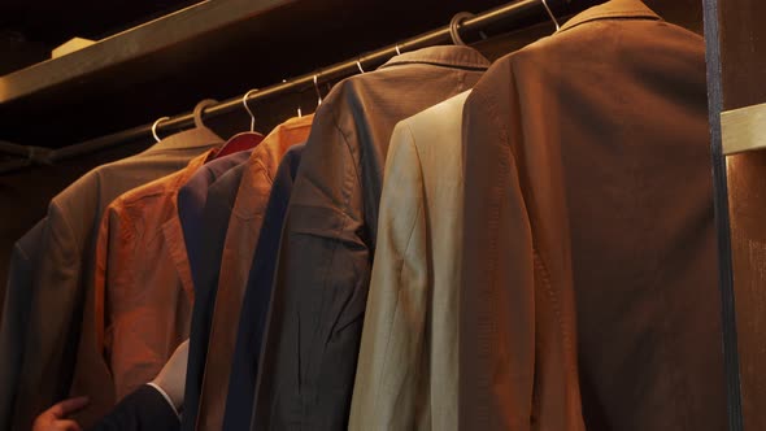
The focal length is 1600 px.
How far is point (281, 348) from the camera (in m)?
2.276
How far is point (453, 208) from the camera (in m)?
2.225
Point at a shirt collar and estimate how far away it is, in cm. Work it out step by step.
Position in the image: (442, 57)
Edge pixels: (379, 68), (488, 60)
Size in the image = √((488 − 379)² + (68 − 60)²) = 109 px
True size ≈ 17.0 cm
Distance = focal length × true size ÷ size in the image = 1600 × 17.0 ÷ 109 = 249.5 cm
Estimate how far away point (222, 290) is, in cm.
249.6
